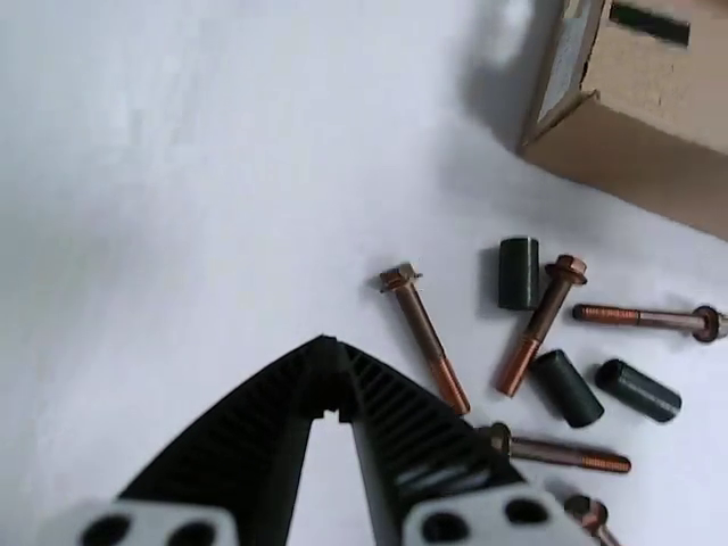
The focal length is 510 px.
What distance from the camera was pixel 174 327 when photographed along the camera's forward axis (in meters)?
0.224

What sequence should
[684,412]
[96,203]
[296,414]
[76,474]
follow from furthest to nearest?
[684,412], [96,203], [76,474], [296,414]

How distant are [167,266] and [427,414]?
0.542 feet

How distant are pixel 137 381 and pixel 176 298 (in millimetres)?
38

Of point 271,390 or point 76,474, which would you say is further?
point 76,474

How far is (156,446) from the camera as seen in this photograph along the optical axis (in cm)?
21.4

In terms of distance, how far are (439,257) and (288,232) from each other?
0.075 meters

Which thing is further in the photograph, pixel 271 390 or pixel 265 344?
pixel 265 344

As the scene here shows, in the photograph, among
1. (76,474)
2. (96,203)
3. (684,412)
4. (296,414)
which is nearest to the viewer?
(296,414)

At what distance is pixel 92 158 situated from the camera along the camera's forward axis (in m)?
0.235

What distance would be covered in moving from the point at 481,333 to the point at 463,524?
0.588 feet

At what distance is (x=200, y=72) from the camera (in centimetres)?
25.4

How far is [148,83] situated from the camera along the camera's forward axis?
24.8 centimetres

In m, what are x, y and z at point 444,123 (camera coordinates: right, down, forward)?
(0.042, -0.078, 0.270)

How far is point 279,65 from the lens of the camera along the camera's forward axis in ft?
0.859

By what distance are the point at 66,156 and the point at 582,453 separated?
269mm

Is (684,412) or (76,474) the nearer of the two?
(76,474)

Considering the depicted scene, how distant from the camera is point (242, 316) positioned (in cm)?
23.0

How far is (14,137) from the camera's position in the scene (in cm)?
23.1

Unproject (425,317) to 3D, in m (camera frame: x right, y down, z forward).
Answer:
(0.028, 0.021, 0.232)

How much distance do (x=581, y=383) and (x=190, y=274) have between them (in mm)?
184

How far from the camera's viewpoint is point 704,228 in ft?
0.904

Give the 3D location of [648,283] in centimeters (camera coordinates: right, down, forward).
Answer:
(14.8, 0.6, 26.9)
